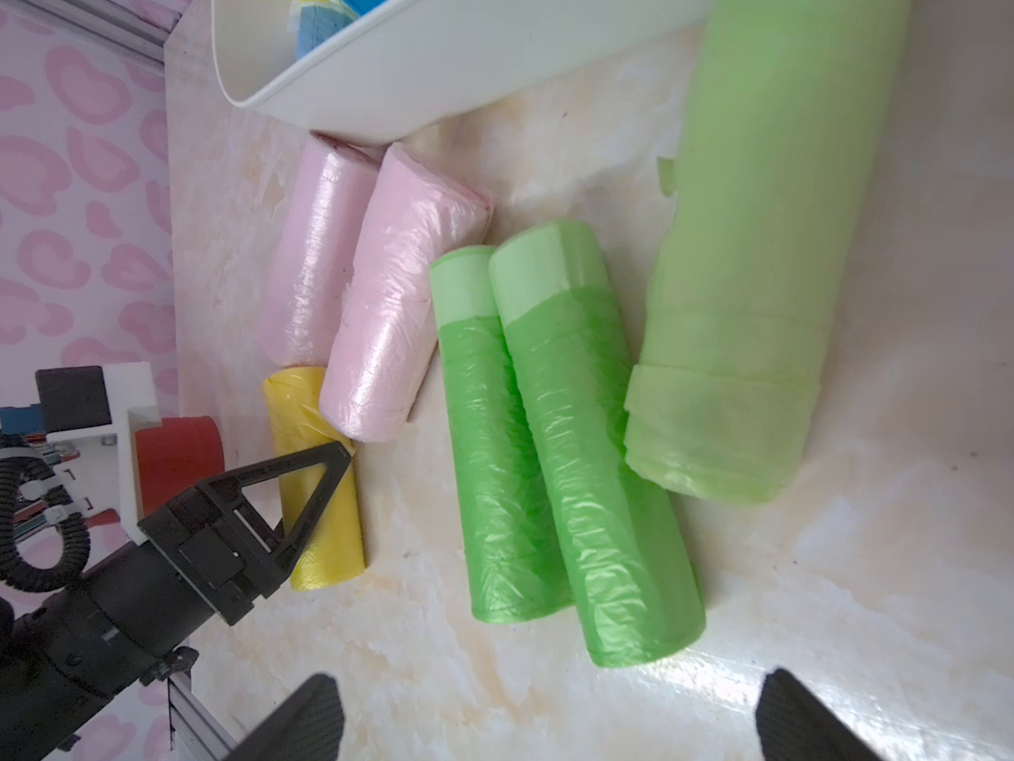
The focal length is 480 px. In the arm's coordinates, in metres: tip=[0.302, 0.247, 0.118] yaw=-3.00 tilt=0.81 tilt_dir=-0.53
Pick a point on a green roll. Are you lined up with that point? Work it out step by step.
Green roll: at (639, 599)
Spot straight below the gripper: (725, 577)
Offset right in the picture: about -0.015 m
Offset up in the picture: about -0.002 m
Picture right, in the arm's axes = (cos(yaw), sin(yaw)) = (cos(-3.00), sin(-3.00)) = (-0.990, -0.141)
Picture up, in the arm's axes = (-sin(yaw), cos(yaw)) = (0.141, -0.990)
Move = offset right * picture right + offset up * picture up = -0.015 * (-0.990, -0.141) + (-0.002) * (0.141, -0.990) = (0.015, 0.004) m
New position = tip + move = (0.302, 0.247) + (0.015, 0.004) = (0.317, 0.251) m
Length of the move = sqrt(0.015^2 + 0.004^2) = 0.016 m
Lined up (within 0.02 m)? 0.016 < 0.02, so yes
